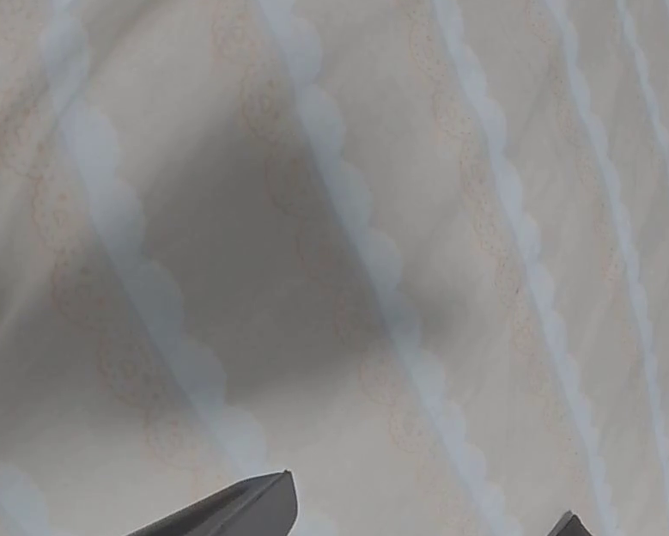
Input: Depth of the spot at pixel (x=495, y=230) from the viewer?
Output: 19.3 cm
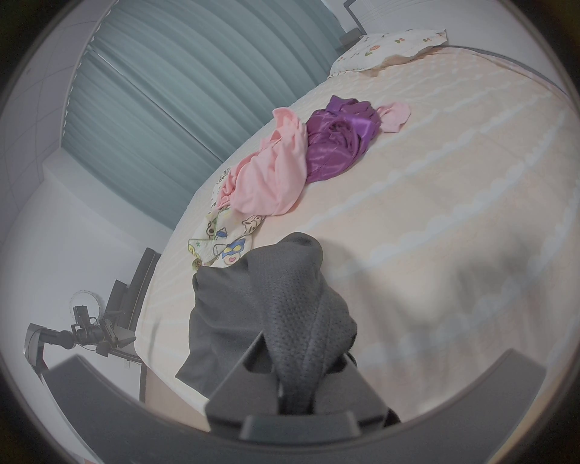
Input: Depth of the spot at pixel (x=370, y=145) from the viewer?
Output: 20.6 cm
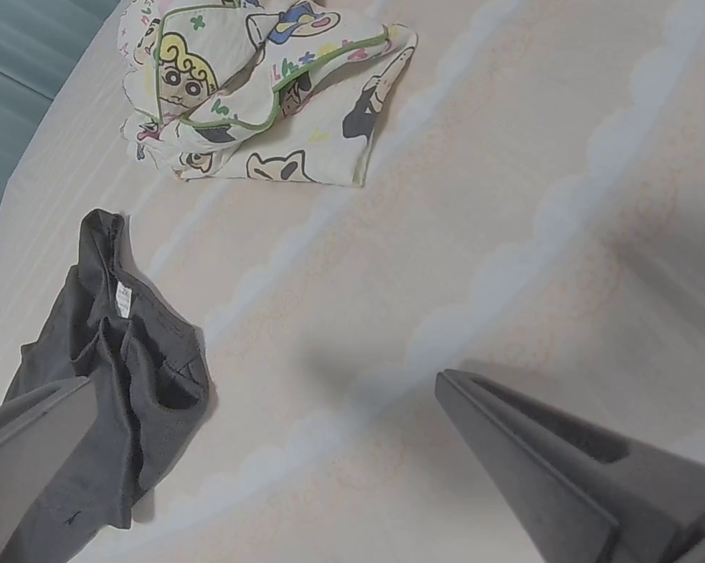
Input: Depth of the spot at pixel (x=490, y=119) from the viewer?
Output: 13.2 cm
